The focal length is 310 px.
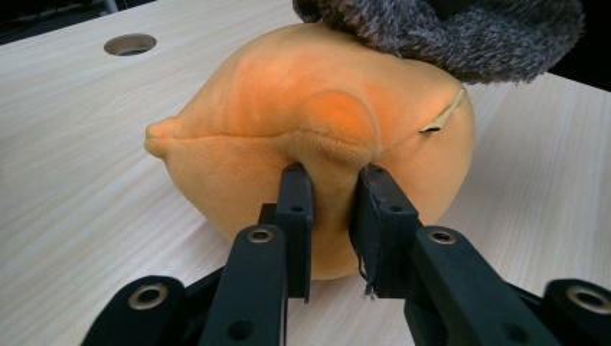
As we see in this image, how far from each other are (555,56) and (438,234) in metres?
0.12

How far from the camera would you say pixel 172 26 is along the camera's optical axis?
349mm

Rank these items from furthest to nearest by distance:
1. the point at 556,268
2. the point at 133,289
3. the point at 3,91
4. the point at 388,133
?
the point at 3,91
the point at 556,268
the point at 388,133
the point at 133,289

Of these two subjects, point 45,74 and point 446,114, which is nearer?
point 446,114

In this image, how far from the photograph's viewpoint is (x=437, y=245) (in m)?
0.07

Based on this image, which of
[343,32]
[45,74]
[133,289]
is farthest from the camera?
[45,74]

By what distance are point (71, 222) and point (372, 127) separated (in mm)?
177

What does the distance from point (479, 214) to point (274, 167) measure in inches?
6.08

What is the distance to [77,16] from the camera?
1782mm

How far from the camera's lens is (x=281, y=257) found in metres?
0.06

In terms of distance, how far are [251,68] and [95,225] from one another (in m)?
0.14

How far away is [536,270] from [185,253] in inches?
7.53

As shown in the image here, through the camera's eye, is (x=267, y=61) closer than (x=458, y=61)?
Yes

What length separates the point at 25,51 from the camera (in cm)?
29.8

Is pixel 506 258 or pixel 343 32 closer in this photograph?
pixel 343 32

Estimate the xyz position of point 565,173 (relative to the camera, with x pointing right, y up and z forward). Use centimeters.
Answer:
(18.7, 0.0, 22.3)

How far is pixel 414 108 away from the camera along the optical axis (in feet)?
0.32

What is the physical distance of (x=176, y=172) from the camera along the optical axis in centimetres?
11.8

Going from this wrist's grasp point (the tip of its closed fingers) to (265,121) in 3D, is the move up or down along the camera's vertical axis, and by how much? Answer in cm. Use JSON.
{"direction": "up", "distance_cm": 2.3}

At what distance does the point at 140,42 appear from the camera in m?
0.33

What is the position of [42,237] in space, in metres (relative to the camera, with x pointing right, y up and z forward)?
(-0.142, -0.034, 0.167)

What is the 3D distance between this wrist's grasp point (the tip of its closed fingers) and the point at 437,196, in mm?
40

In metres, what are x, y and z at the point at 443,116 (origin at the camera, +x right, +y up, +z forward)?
(0.046, 0.019, 0.105)

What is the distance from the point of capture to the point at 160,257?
6.41 inches

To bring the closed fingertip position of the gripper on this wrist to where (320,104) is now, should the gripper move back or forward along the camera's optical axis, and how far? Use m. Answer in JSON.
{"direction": "back", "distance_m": 0.026}

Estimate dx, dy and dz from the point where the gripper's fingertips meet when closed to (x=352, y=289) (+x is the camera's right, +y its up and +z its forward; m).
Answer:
(0.014, -0.051, 0.045)
